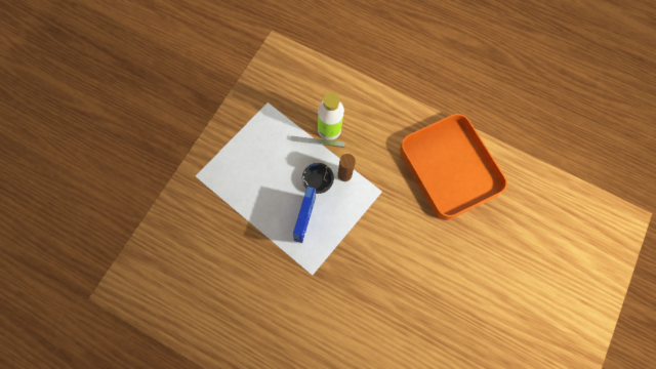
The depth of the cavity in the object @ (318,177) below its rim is 14 mm.
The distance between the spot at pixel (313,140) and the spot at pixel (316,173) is 69 mm.
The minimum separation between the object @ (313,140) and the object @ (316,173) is 46 mm.
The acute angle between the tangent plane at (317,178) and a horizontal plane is 0°.
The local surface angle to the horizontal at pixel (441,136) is 0°.
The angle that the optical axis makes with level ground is 72°.
